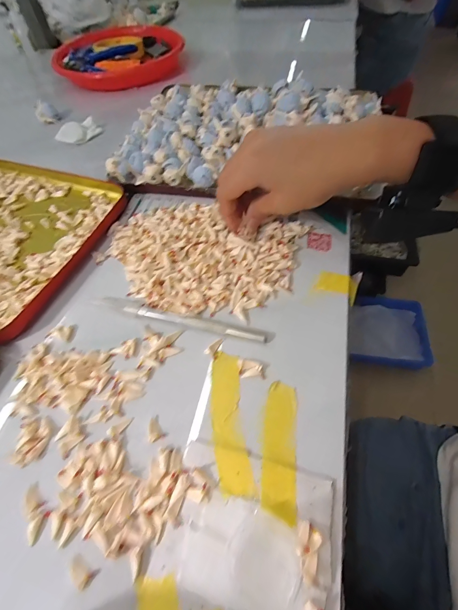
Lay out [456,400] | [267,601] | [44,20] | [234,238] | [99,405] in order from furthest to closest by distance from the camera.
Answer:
[456,400]
[44,20]
[234,238]
[99,405]
[267,601]

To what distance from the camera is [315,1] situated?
2.134ft

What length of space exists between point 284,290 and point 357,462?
9.27 inches

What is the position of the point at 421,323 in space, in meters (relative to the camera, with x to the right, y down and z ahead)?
(0.633, 0.060, 1.006)

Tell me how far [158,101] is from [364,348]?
88.1 centimetres

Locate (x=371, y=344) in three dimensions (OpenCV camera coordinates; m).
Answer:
(0.460, 0.127, 0.989)

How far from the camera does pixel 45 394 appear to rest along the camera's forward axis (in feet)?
0.714

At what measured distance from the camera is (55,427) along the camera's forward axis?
0.210 meters

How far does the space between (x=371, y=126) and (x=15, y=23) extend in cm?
72.7

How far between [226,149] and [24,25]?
22.06 inches

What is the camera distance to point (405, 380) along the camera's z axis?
37.86 inches

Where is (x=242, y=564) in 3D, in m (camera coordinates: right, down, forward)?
(0.007, 0.135, 0.159)

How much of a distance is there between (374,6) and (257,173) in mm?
1126

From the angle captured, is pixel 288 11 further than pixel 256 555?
Yes

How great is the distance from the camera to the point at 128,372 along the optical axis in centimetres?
22.6

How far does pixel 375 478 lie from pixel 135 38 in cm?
76.3

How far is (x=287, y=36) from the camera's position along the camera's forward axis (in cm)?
66.6

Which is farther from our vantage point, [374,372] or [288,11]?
[374,372]

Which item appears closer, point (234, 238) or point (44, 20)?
point (234, 238)

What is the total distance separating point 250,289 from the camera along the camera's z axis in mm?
259

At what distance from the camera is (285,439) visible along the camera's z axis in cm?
19.7

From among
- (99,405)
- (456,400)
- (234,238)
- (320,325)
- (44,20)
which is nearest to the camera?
(99,405)

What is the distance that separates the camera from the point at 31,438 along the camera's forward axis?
0.201 meters
